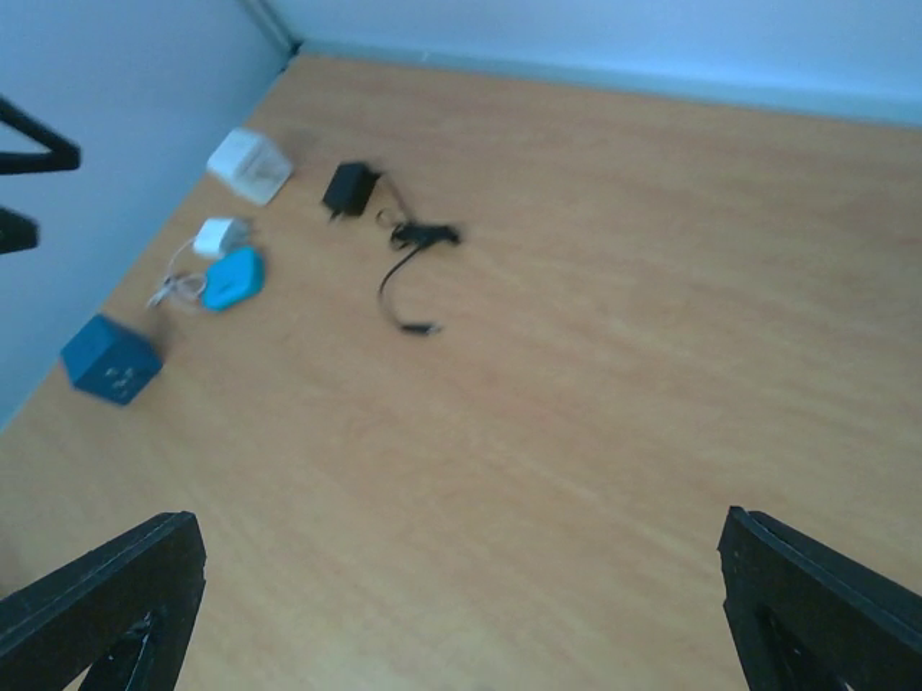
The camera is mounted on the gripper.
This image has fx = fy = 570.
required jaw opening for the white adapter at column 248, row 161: 74 millimetres
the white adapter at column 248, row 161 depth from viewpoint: 587 millimetres
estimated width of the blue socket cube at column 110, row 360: 80 millimetres
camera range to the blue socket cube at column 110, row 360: 539 millimetres
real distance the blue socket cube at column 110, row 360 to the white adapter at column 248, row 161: 241 millimetres
